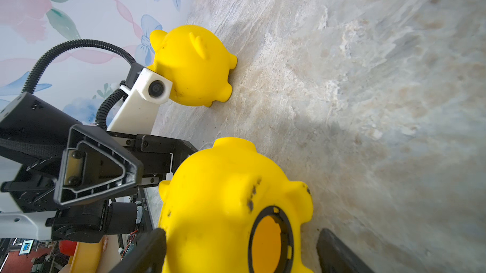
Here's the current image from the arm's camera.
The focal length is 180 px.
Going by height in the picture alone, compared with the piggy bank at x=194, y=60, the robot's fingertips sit lower.
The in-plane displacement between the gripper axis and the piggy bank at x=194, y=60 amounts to 6.4cm to the left and 6.8cm up.
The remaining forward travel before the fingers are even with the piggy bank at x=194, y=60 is 17.4cm.
